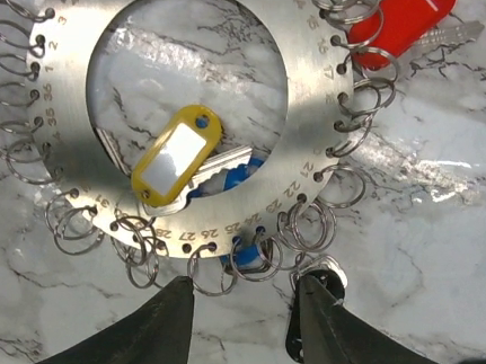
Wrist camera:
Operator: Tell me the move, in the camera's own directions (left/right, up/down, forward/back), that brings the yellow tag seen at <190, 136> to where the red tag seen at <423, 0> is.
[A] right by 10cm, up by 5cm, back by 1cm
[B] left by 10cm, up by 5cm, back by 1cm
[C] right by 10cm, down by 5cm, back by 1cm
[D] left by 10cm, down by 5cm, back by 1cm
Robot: A
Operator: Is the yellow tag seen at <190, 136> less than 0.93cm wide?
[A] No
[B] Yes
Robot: A
